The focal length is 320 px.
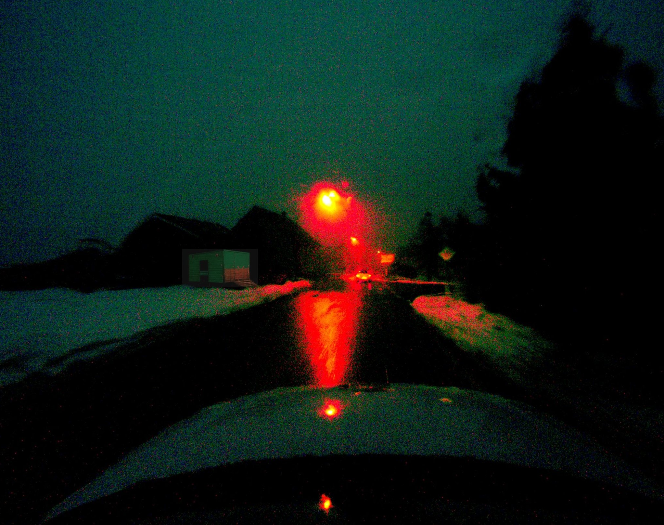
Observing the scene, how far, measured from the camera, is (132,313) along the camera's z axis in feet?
40.5

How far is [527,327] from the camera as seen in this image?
6188 mm

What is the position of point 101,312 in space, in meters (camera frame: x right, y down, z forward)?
(-8.46, 1.87, 12.69)

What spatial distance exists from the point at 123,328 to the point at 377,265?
61.1 meters

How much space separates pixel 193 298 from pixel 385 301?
174 ft

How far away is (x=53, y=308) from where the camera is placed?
15394mm

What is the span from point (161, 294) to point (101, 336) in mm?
13862

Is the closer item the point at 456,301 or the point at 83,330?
the point at 83,330

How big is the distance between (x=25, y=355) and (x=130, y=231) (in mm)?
32311

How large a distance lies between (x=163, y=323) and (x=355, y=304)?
22.6 feet

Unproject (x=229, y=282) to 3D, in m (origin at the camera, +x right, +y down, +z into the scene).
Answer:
(-7.57, 1.56, 24.95)

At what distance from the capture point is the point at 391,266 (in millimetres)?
66888

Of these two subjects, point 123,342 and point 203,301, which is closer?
point 123,342

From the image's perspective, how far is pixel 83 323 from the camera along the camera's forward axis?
408 inches

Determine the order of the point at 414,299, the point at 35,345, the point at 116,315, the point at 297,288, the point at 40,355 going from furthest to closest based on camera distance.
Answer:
the point at 297,288 > the point at 414,299 > the point at 116,315 > the point at 35,345 > the point at 40,355

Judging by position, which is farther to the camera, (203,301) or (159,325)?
(203,301)

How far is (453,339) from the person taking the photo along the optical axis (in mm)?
6362

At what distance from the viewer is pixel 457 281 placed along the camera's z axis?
12232 mm

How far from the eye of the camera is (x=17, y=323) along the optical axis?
1089 cm

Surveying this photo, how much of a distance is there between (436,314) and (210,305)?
9.10 meters

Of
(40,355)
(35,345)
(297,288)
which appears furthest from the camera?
(297,288)

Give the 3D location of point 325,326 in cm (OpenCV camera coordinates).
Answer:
(-8, 164, 825)

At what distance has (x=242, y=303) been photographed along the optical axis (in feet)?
45.4
